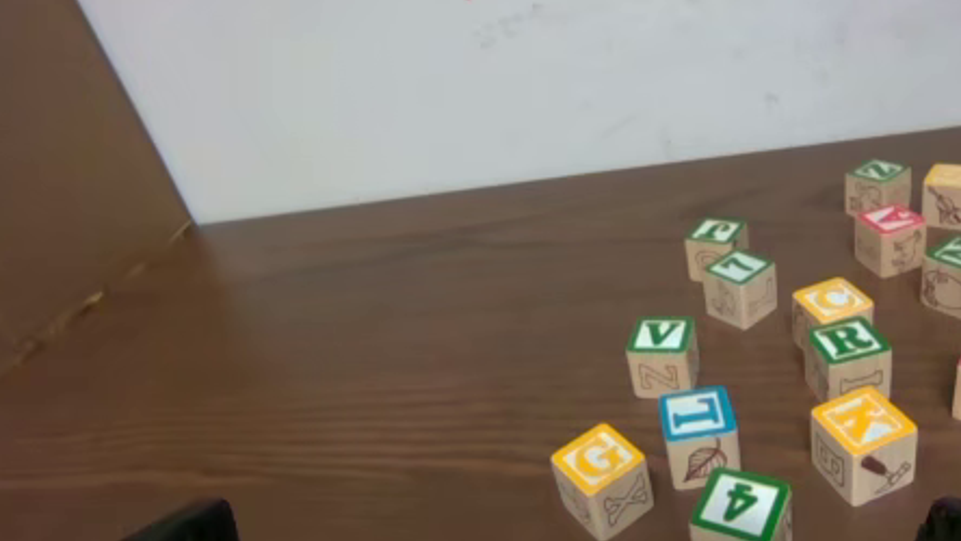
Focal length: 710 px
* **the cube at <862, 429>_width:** 43 millimetres
